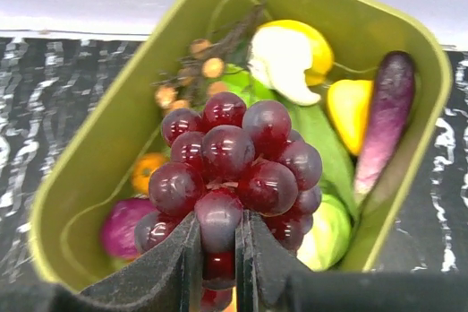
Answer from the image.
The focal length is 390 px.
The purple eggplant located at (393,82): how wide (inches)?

1.4 in

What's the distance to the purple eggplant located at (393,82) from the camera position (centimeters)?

38.7 cm

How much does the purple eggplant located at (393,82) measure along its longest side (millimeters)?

139 mm

